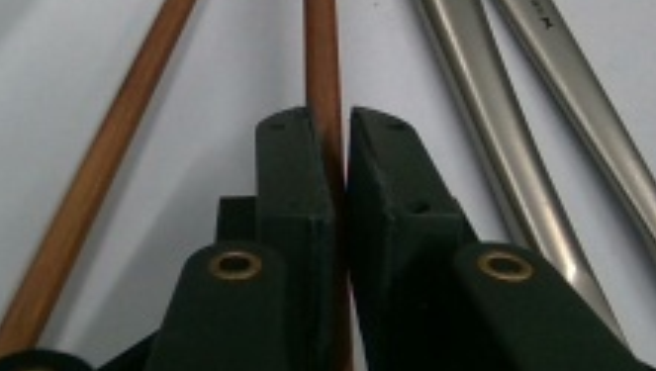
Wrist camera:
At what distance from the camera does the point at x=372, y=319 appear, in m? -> about 0.083 metres
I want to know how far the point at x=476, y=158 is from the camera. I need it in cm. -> about 13.7 centimetres
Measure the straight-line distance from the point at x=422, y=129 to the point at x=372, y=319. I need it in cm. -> about 6.3 centimetres
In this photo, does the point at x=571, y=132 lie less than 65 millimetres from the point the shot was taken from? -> no
